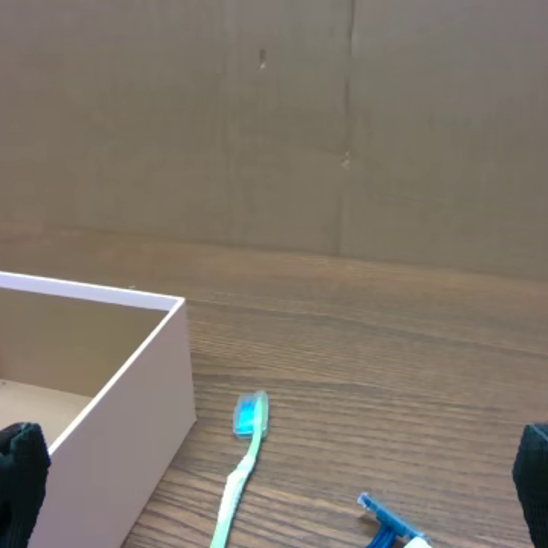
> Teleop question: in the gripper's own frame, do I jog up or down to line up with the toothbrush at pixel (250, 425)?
down
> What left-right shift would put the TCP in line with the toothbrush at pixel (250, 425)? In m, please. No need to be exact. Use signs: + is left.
+0.02
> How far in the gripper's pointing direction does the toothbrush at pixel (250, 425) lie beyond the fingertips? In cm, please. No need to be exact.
21
